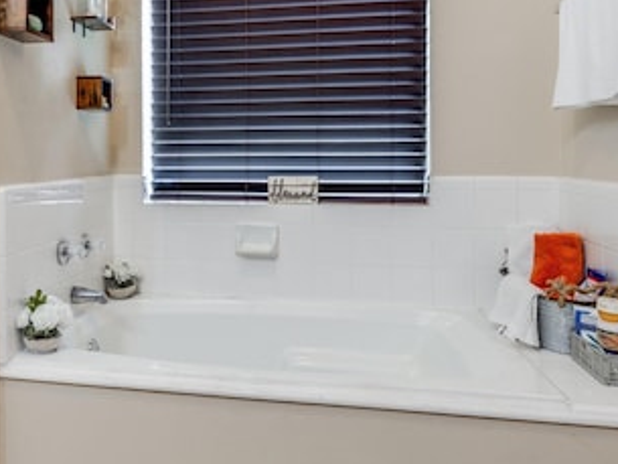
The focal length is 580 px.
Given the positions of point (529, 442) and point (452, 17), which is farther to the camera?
point (452, 17)

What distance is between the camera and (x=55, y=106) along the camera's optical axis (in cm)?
186

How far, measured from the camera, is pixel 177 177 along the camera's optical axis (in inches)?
94.6

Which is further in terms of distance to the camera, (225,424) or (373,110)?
(373,110)

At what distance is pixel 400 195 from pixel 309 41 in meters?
0.71

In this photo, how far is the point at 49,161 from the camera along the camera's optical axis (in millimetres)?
1823

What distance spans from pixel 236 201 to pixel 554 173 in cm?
119

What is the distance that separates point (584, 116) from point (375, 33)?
77 centimetres

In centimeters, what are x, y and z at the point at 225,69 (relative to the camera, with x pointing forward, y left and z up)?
(234, 35, 67)

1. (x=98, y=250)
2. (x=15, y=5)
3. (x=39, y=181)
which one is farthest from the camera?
(x=98, y=250)

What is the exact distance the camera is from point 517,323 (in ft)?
6.59

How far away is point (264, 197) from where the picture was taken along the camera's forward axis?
93.4 inches

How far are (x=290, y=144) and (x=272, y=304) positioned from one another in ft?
2.11

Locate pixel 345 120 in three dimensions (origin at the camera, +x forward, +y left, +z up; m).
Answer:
(2.35, -0.13, 0.45)

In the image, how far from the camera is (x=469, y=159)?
2357 millimetres

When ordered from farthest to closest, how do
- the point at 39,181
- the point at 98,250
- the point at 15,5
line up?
the point at 98,250 → the point at 39,181 → the point at 15,5

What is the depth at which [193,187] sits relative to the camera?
2.40 meters

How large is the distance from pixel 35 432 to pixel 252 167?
126cm

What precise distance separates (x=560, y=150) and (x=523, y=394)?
1.10 meters

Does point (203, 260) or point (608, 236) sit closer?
point (608, 236)

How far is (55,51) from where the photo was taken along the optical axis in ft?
6.05

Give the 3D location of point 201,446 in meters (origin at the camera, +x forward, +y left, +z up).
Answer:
(1.57, 0.29, -0.56)

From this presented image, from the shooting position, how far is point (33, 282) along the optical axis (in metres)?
1.71
